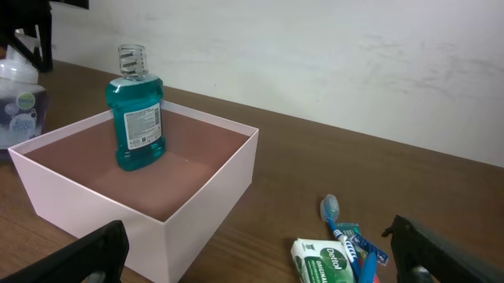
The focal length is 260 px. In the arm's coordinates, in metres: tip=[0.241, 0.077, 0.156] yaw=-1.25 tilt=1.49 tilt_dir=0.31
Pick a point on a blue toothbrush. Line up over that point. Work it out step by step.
Blue toothbrush: pixel (329, 207)
Spot straight below the gripper: below the image
Gap right in the image ≈ 0.120 m
Gap up in the image ≈ 0.180 m
Image right, in the arm's axes = (cos(yaw), sin(yaw)) = (cos(-1.25), sin(-1.25)) = (0.315, -0.949)
Image up, in the arm's axes = (-sin(yaw), cos(yaw)) = (0.949, 0.315)
Move = gap right × image right + gap up × image up = 0.120 × (0.315, -0.949) + 0.180 × (0.949, 0.315) = (0.209, -0.057) m
Goal = tip + move = (0.241, 0.077) + (0.209, -0.057) = (0.450, 0.020) m
Distance to move = √(0.209² + (-0.057)²) = 0.217 m
Lined up before the move (within 0.02 m)? 0.217 ≥ 0.02, so no
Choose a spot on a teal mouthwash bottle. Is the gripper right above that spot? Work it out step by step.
Teal mouthwash bottle: pixel (135, 90)
Spot straight below the gripper: below the image
Gap right in the image ≈ -0.142 m
Gap up in the image ≈ 0.247 m
Image right, in the arm's axes = (cos(yaw), sin(yaw)) = (cos(-1.25), sin(-1.25)) = (0.315, -0.949)
Image up, in the arm's axes = (-sin(yaw), cos(yaw)) = (0.949, 0.315)
Move = gap right × image right + gap up × image up = -0.142 × (0.315, -0.949) + 0.247 × (0.949, 0.315) = (0.190, 0.213) m
Goal = tip + move = (0.241, 0.077) + (0.190, 0.213) = (0.431, 0.290) m
Distance to move = √(0.190² + 0.213²) = 0.285 m
Lined up (within 0.02 m)? 0.285 ≥ 0.02, so no
